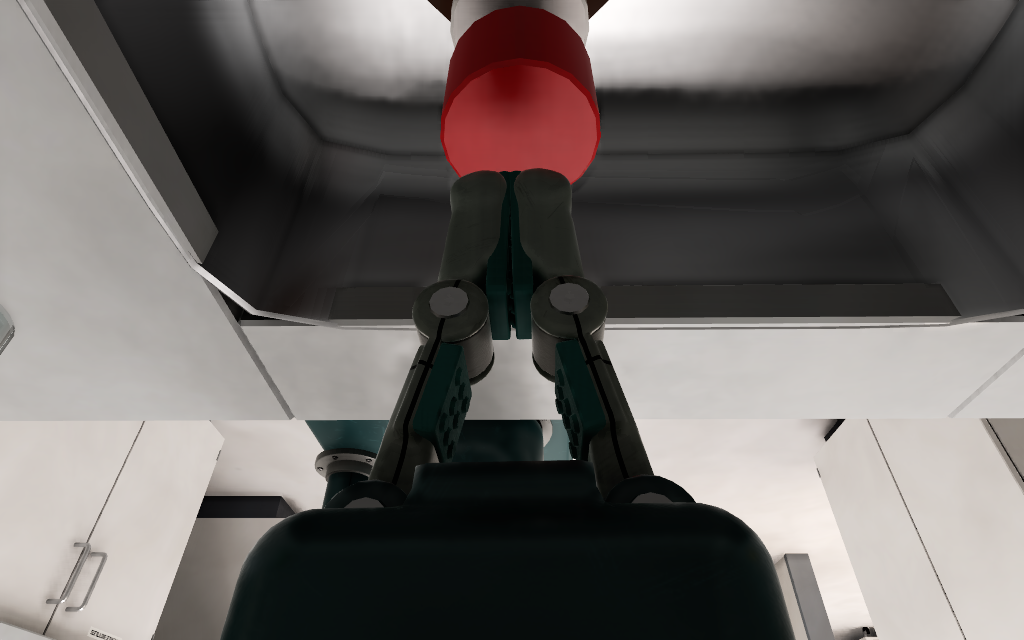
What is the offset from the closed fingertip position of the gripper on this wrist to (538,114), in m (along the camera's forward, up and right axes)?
(0.018, 0.031, 0.006)

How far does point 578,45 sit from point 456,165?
0.043 meters

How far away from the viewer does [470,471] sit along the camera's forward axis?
0.221 ft

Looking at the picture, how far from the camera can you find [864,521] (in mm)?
1955

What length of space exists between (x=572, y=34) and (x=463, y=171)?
0.045 meters

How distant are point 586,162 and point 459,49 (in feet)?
0.143

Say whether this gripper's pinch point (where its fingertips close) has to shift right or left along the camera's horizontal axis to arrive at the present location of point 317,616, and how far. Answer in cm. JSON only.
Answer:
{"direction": "left", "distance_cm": 1.8}

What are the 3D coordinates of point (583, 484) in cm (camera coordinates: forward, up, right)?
(6.5, -1.9, 0.8)

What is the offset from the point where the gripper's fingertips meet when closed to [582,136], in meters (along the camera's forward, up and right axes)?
(0.023, 0.027, 0.017)

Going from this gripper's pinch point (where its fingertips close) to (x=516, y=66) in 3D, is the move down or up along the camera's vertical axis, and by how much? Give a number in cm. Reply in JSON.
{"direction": "up", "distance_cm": 3.8}

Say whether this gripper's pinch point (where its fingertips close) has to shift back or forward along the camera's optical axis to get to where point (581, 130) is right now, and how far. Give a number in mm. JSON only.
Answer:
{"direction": "forward", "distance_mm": 21}

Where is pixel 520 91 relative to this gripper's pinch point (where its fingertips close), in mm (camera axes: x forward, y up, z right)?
(14, 34, 2)

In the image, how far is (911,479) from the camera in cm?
171.8

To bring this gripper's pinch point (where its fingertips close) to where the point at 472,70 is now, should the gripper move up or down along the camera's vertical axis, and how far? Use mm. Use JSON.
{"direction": "up", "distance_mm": 39}

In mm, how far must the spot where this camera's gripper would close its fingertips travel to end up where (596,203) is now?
358

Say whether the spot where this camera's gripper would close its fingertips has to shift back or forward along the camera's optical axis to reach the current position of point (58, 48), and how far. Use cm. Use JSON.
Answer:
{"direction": "forward", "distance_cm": 12.2}

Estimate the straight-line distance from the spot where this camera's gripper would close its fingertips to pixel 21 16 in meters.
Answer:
0.250

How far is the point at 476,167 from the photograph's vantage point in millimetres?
148

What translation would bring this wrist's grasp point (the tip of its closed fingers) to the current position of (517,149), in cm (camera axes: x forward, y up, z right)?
(2.6, 2.5, 0.1)

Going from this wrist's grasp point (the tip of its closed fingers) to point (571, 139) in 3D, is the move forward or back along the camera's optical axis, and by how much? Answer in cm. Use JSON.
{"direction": "forward", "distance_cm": 2.3}
